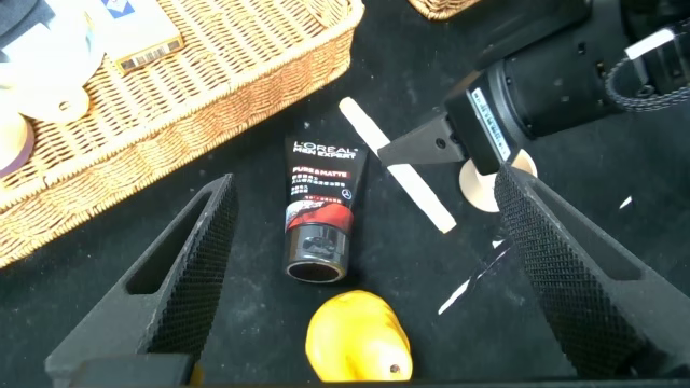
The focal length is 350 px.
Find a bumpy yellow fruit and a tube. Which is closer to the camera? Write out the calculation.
Bumpy yellow fruit: at (358, 344), depth ≈ 20.5 cm
Tube: at (325, 165), depth ≈ 29.5 cm
Comparison: 20.5 < 29.5
Answer: bumpy yellow fruit
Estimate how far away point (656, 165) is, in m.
0.359
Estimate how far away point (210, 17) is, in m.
0.347
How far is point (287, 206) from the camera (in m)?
0.274
